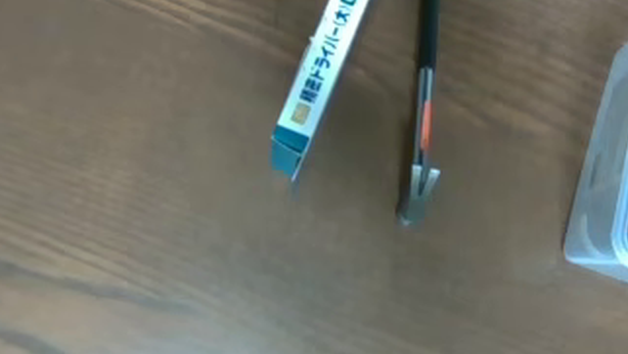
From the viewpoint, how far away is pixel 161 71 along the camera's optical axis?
44.3cm

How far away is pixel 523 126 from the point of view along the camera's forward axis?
1.468 feet

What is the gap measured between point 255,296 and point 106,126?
0.153 m

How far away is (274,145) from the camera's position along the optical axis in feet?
1.211

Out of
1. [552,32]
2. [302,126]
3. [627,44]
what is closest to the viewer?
[302,126]

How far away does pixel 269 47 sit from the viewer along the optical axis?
0.450 meters

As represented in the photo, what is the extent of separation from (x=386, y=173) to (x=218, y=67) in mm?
137

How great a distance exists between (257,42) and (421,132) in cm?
13.3

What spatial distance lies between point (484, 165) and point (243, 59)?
0.598 feet

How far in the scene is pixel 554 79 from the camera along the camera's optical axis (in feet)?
1.494

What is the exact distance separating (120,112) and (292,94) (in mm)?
140

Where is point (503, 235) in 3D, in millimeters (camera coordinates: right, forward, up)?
(129, 431, -40)

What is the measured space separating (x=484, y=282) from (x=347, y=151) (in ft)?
0.420

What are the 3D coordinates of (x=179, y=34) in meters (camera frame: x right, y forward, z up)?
(-0.094, 0.449, 0.099)

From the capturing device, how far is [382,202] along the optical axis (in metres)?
0.432

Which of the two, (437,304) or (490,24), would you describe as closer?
(437,304)

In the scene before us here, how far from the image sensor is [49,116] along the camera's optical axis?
0.433 metres

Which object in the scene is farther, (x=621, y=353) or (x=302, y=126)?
(x=621, y=353)

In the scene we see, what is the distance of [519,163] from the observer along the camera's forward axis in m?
0.442

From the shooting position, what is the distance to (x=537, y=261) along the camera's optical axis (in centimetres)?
42.8

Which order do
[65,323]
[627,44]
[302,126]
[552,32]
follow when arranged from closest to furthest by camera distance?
[302,126] → [65,323] → [627,44] → [552,32]

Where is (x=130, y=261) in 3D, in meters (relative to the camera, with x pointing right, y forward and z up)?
(-0.121, 0.416, -0.056)
